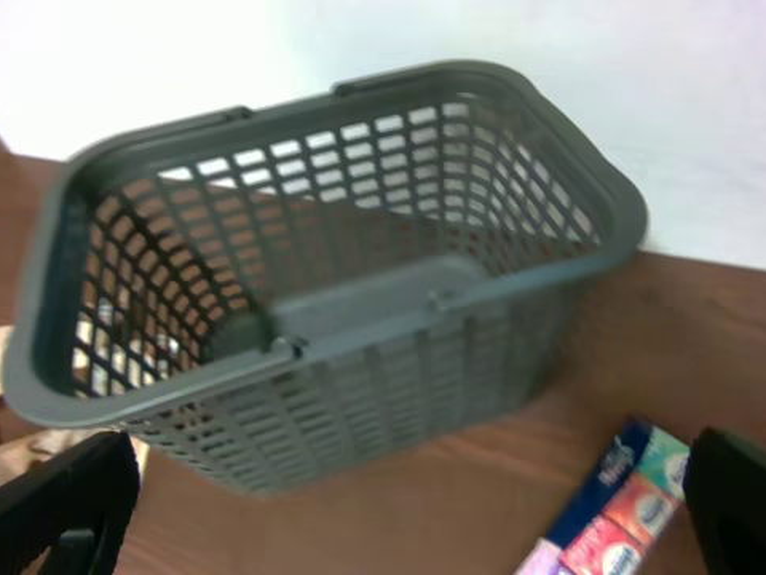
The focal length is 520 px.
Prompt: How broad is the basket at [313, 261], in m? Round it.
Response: Approx. 0.42 metres

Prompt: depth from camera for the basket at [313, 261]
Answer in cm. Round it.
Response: Approx. 63 centimetres

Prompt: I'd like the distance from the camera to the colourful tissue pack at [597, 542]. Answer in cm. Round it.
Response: Approx. 42 centimetres

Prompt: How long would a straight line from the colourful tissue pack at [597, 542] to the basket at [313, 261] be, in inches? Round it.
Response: Approx. 16 inches

